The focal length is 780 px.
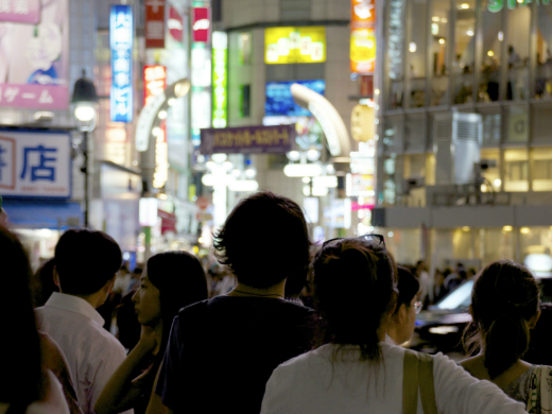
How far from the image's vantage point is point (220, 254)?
3.13 meters

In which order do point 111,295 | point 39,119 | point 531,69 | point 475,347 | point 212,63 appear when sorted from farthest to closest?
1. point 212,63
2. point 531,69
3. point 39,119
4. point 111,295
5. point 475,347

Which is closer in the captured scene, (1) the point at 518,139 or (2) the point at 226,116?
(1) the point at 518,139

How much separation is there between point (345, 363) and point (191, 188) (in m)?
71.6

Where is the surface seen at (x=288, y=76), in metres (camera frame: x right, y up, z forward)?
(1.01, 10.71, 63.96)

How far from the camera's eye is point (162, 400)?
115 inches

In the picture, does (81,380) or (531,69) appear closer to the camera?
(81,380)

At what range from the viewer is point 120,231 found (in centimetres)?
3716

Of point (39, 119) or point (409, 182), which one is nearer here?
point (39, 119)

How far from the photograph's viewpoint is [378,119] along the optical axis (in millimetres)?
40312

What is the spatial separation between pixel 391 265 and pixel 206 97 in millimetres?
62764

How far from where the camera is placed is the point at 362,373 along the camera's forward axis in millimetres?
2278

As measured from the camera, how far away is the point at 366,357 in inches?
90.2

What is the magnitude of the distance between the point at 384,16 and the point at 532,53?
8.39 metres

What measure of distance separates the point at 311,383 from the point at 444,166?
33.4m

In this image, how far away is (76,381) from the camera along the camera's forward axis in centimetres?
369

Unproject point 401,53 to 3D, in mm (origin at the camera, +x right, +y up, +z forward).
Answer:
(6413, 7820, 39518)

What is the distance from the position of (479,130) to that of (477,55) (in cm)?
457

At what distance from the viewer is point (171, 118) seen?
58038 mm

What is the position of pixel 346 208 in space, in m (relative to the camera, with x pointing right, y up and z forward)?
(3.72, -0.08, 40.86)

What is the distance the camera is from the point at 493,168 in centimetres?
3644

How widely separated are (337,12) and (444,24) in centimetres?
2778

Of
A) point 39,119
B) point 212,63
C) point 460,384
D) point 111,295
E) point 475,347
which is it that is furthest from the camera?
point 212,63
